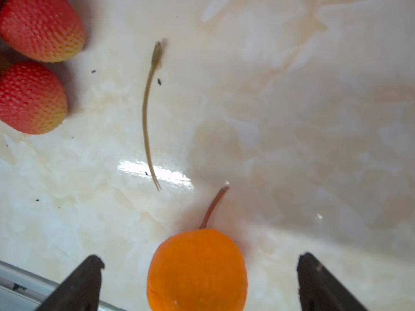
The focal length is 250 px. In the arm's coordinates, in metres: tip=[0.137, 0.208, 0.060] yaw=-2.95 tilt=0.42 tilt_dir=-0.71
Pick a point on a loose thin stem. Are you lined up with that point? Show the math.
Loose thin stem: at (145, 113)
Where the gripper would land: (219, 205)
Offset right in the image ≈ -0.045 m
Offset up in the image ≈ 0.051 m
Image right, in the arm's axes = (cos(yaw), sin(yaw)) = (cos(-2.95), sin(-2.95)) = (-0.982, -0.190)
Image up, in the arm's axes = (-sin(yaw), cos(yaw)) = (0.190, -0.982)
Move = offset right × image right + offset up × image up = -0.045 × (-0.982, -0.190) + 0.051 × (0.190, -0.982) = (0.054, -0.042) m
Goal = tip + move = (0.137, 0.208) + (0.054, -0.042) = (0.191, 0.166) m
Length of the move = √(0.054² + (-0.042)²) = 0.068 m
Lined up (within 0.02 m)? 0.068 ≥ 0.02, so no
